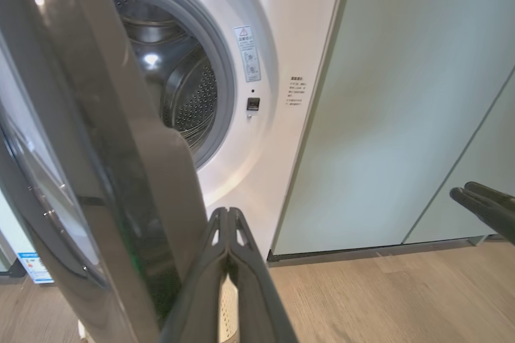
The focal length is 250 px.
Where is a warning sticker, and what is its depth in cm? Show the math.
Position in the image: (243, 33)
Edge pixels: (242, 27), (255, 80)
Span in the image = √((255 - 242)² + (80 - 27)²) = 55 px
Physical span ≈ 7.9 cm
Depth = focal length · physical span / span in the image = 250 · 7.9 / 55 = 35.9 cm
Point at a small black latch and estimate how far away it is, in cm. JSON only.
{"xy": [252, 101], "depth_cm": 42.4}
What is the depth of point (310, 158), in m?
0.49
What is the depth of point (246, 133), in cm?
45.9
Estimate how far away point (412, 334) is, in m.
0.61
